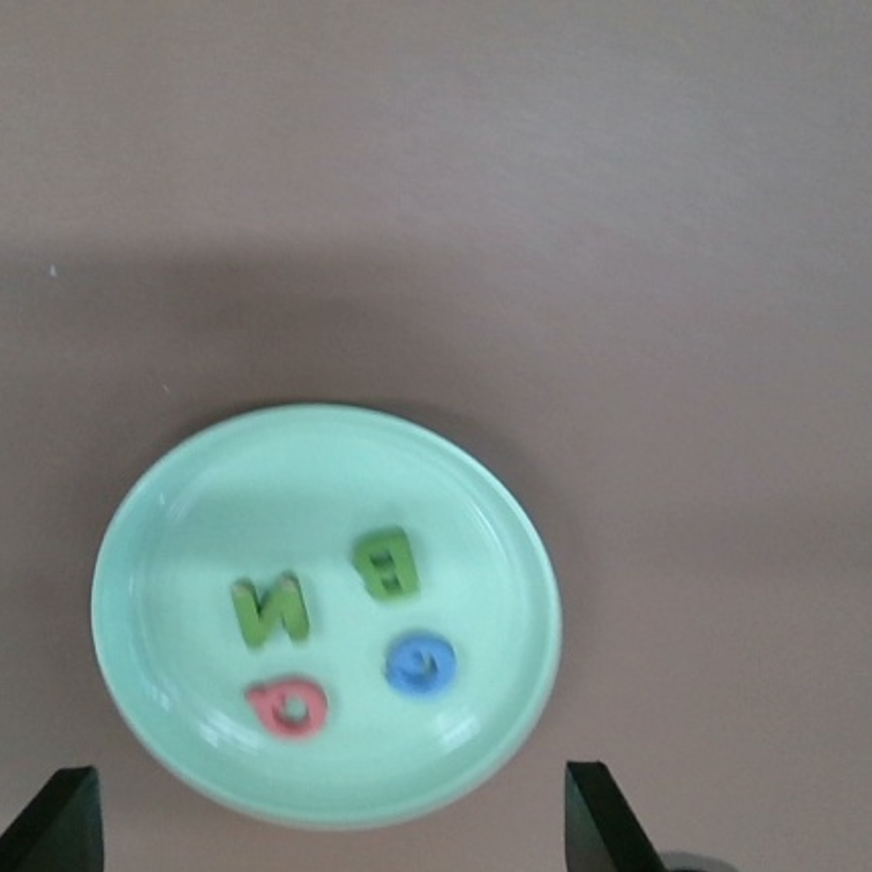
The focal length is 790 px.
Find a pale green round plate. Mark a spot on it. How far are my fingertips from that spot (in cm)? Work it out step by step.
Where the fingertips would meet: pixel (332, 777), depth ≈ 16.4 cm
Pale green round plate: pixel (328, 604), depth ≈ 35.3 cm
Forward = object depth - fingertip depth = 35.3 - 16.4 = 18.9 cm
Right of the fingertips ≈ -1.4 cm
Down from the fingertips ≈ -0.9 cm
Straight-line distance = √(forward² + right² + down²) = √(18.9² + (-1.4)² + (-0.9)²) = 19.0 cm
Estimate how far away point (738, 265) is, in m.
0.305
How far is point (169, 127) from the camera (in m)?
0.296
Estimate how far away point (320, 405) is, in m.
0.328
